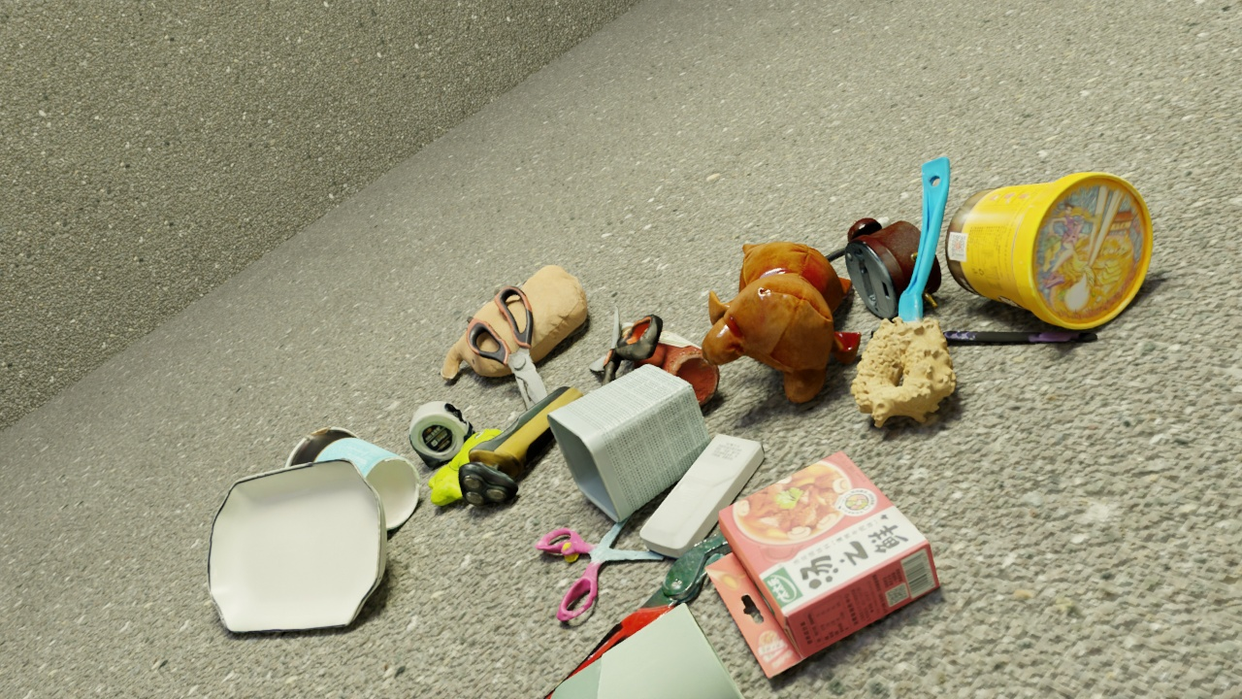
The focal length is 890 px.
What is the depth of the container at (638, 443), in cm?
78.5
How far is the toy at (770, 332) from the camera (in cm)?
83.5
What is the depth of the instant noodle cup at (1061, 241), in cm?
72.1
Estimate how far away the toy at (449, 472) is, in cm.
94.7
